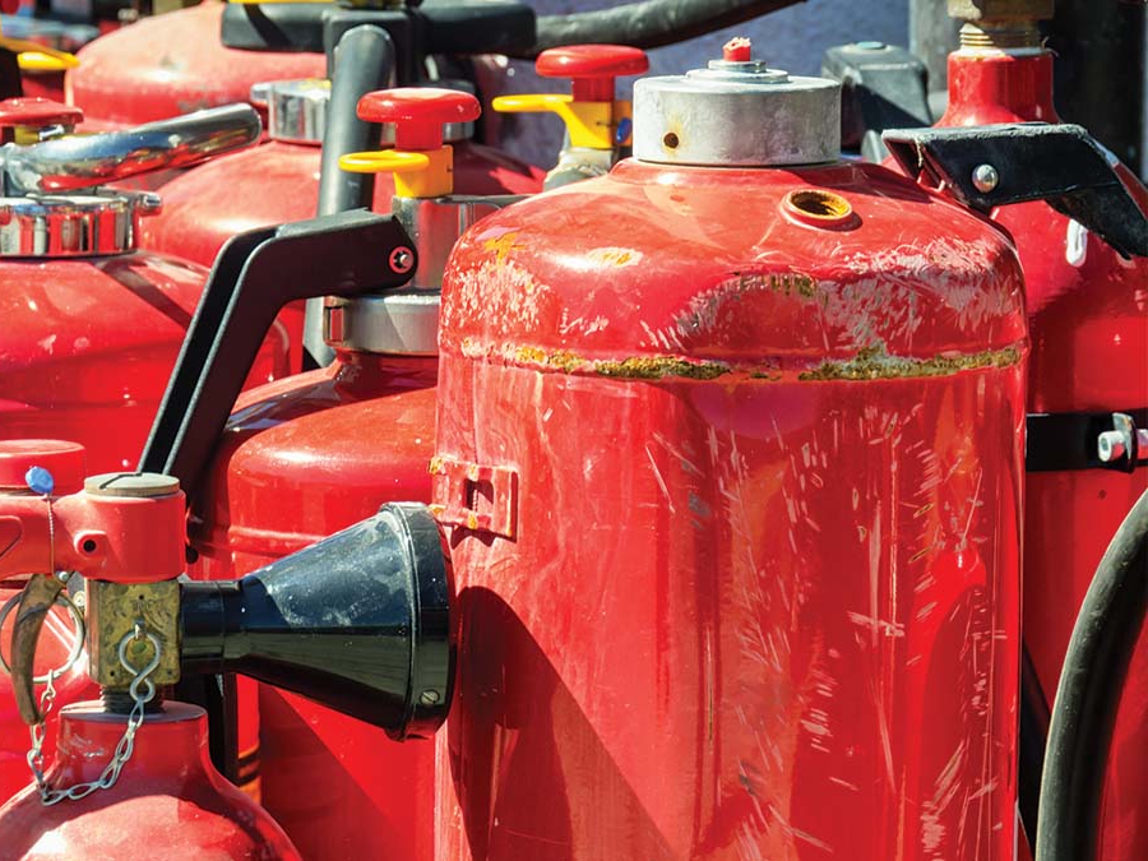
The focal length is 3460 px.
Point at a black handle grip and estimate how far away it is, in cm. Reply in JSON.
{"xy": [254, 311], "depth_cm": 141.5}
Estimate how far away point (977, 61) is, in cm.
149.9
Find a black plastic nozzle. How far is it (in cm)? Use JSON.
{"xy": [339, 623], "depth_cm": 123.6}
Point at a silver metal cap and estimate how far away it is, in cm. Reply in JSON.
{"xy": [28, 222], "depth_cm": 152.7}
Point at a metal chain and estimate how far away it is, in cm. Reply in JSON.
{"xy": [123, 744], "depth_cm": 122.4}
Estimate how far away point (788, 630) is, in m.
1.185
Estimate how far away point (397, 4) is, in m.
1.863
